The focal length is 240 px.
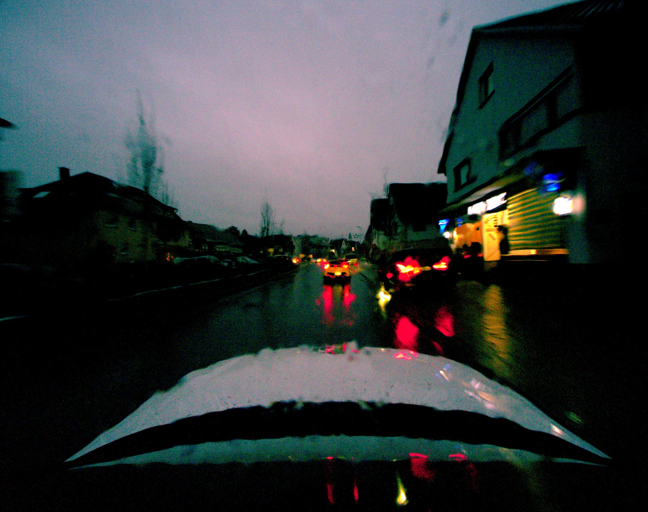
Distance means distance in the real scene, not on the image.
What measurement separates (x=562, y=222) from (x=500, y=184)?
241 centimetres

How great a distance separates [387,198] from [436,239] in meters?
15.1

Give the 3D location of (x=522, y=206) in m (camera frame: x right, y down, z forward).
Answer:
(6.66, -1.64, 8.34)

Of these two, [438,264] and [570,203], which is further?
[438,264]

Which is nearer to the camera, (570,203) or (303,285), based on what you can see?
(570,203)

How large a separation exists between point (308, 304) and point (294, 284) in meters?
6.07

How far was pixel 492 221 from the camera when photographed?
415 inches

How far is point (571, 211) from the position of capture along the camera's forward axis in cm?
627

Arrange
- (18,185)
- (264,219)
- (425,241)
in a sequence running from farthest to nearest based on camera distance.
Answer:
(425,241) → (264,219) → (18,185)

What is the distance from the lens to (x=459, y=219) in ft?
43.5

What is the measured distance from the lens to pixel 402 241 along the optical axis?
1028 inches

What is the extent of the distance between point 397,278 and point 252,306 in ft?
16.1

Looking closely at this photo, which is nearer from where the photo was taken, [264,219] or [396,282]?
[396,282]

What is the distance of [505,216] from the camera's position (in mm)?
9215

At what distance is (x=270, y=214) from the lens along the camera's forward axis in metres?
21.8

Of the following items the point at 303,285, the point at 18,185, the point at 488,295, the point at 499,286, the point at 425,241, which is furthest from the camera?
the point at 425,241

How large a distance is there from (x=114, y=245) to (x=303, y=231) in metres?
35.0

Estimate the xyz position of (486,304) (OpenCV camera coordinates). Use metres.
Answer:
(4.37, 1.38, 6.72)

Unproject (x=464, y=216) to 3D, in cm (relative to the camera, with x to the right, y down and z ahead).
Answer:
(700, -194, 1253)

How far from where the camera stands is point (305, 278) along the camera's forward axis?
17.8m

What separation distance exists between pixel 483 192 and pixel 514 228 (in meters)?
1.77

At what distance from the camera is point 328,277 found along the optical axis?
15.5 meters

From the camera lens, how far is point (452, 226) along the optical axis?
13.7 m
